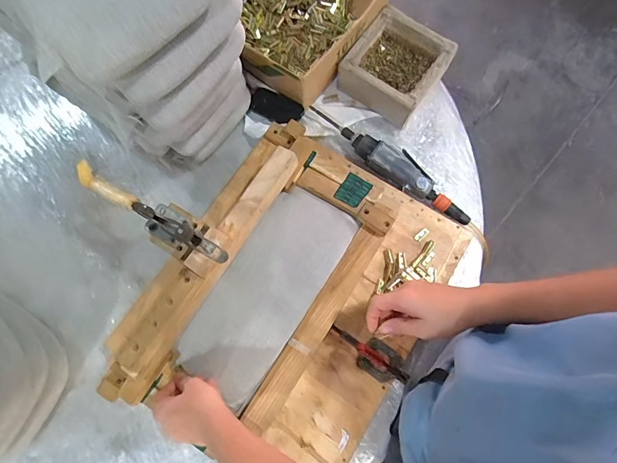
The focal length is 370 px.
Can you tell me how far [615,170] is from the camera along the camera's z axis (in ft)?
5.045

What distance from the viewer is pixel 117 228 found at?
704mm

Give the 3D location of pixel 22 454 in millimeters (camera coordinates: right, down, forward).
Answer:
(-476, 370, 610)

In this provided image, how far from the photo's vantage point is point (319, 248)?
2.060ft

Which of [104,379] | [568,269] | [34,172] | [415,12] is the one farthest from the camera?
[415,12]

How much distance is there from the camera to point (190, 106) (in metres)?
0.495

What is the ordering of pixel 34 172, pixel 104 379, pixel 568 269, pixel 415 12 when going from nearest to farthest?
pixel 104 379
pixel 34 172
pixel 568 269
pixel 415 12

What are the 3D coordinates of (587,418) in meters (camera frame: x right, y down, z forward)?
(0.176, 0.118, 0.231)

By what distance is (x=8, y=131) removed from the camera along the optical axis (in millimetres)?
758

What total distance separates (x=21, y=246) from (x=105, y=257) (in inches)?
6.31

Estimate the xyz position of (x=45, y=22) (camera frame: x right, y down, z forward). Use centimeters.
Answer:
(-26.7, -21.2, 37.2)

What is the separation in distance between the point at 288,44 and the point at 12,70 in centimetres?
59.9

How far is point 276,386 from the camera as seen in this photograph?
578 millimetres

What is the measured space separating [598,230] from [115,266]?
5.873ft

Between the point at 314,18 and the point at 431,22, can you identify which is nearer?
the point at 314,18

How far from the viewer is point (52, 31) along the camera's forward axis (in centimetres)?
37.0

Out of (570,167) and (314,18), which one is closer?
(314,18)

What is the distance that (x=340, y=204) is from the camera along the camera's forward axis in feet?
2.109

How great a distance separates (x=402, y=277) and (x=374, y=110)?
339mm

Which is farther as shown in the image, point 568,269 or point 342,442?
point 568,269

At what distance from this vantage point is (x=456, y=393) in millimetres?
398

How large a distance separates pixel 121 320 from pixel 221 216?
0.235 m

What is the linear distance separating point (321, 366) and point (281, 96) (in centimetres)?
52.2
